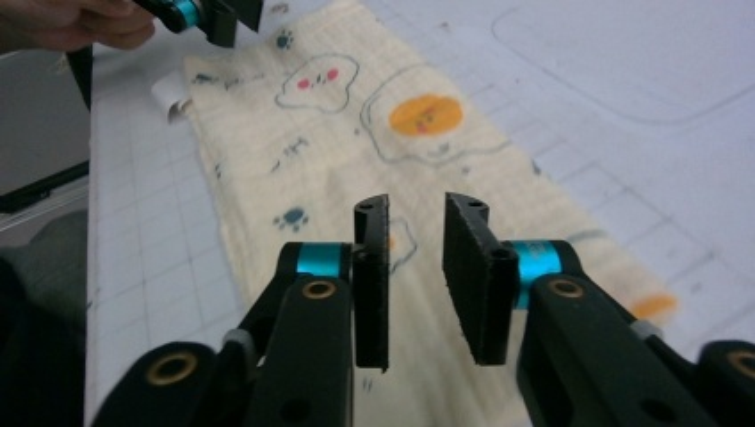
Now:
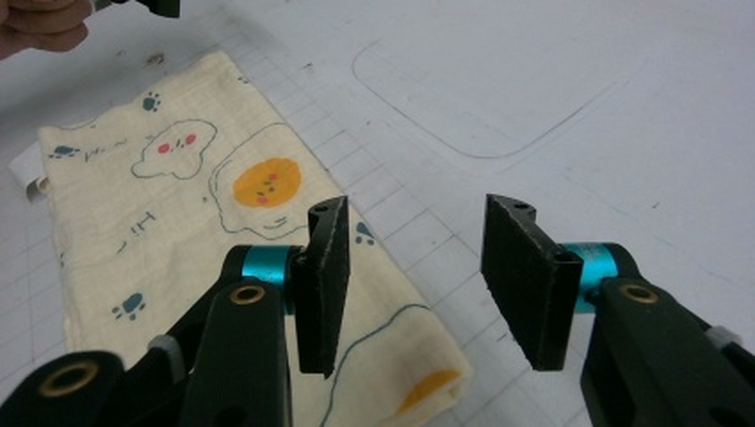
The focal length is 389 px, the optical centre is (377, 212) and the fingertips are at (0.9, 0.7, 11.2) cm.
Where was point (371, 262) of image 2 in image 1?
[549, 192]
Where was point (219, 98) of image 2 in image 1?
[356, 33]
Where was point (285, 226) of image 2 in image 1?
[450, 152]
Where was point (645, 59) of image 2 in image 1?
out of view
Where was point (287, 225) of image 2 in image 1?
[451, 150]
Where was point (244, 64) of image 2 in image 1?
[374, 14]
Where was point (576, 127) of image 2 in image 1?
[754, 102]
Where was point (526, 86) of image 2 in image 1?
[689, 60]
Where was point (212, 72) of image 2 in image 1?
[345, 10]
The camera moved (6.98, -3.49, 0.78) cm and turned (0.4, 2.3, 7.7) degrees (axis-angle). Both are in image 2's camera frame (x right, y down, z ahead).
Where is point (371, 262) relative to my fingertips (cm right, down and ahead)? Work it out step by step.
Match in image 1: (549, 192)
Lens distortion: small
Without the rotation = (549, 192) rotated by (-0.4, -2.3, -7.7) degrees = (527, 174)
Parallax in x = 527 - 371 = 156 px
Pixels from centre = 527 - 377 = 150 px
Depth = (focal length * move right - pixels from centre * move ahead) / parallax = (389 * 6.98 - 150 * 0.78) / 156 = (2715.22 - 117) / 156 = 2598.22 / 156 = 16.7 cm
Right of the camera = (x - centre x) * depth / focal length = (371 - 377) * 16.7 / 389 = -0.3 cm
Down from the camera = (y - centre y) * depth / focal length = (262 - 212) * 16.7 / 389 = 2.1 cm
From the fingertips = (right, down, depth) - fingertips = (-0.3, 2.1, 16.7) - (0.9, 0.7, 11.2) = (-1.2, 1.4, 5.5) cm
Between the fingers? no
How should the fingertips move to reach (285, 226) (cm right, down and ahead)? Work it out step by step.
Match in image 1: (450, 152)
Lens distortion: small
Without the rotation = (450, 152) rotated by (-0.4, -2.3, -7.7) degrees = (425, 147)
Parallax in x = 425 - 285 = 140 px
Pixels from centre = 425 - 377 = 48 px
Depth = (focal length * move right - pixels from centre * move ahead) / parallax = (389 * 6.98 - 48 * 0.78) / 140 = (2715.22 - 37.44) / 140 = 2677.78 / 140 = 19.1 cm
Right of the camera = (x - centre x) * depth / focal length = (285 - 377) * 19.1 / 389 = -4.5 cm
Down from the camera = (y - centre y) * depth / focal length = (226 - 212) * 19.1 / 389 = 0.7 cm
From the fingertips = (right, down, depth) - fingertips = (-4.5, 0.7, 19.1) - (0.9, 0.7, 11.2) = (-5.4, 0.0, 7.9) cm
Between the fingers? no
